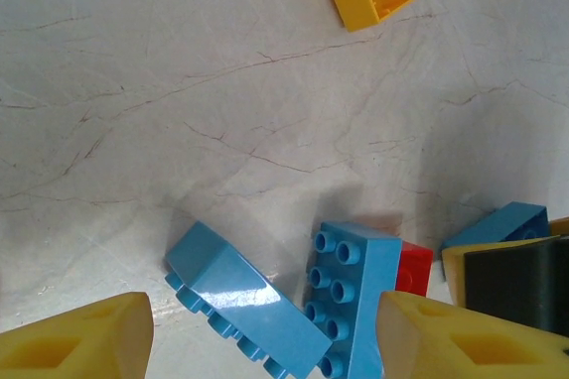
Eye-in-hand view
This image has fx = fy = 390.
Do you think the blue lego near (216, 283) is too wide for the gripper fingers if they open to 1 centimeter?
Yep
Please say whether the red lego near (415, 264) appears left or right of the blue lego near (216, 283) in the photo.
Right
